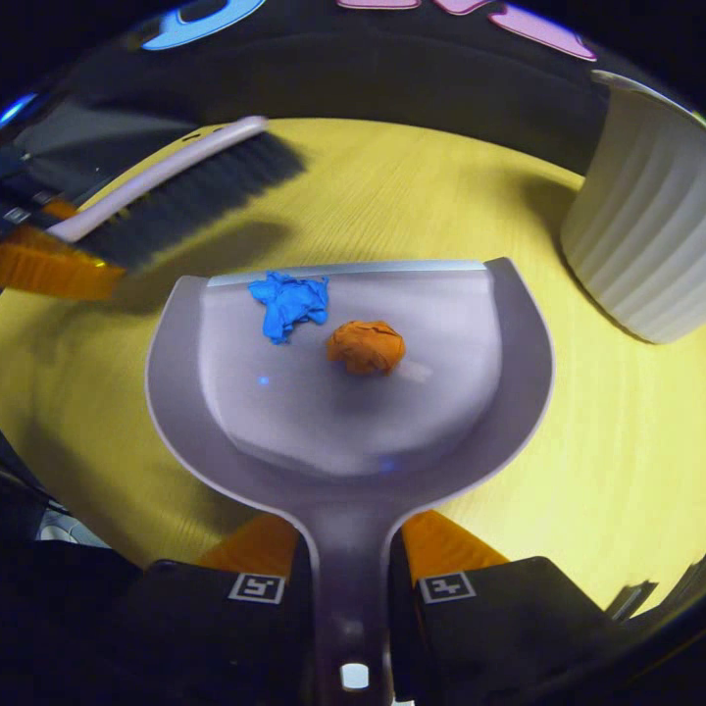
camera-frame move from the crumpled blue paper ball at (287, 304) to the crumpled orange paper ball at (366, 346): 0.041 metres to the right, 0.027 metres down and 0.016 metres back
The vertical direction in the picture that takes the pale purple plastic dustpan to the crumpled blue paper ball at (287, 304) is up.
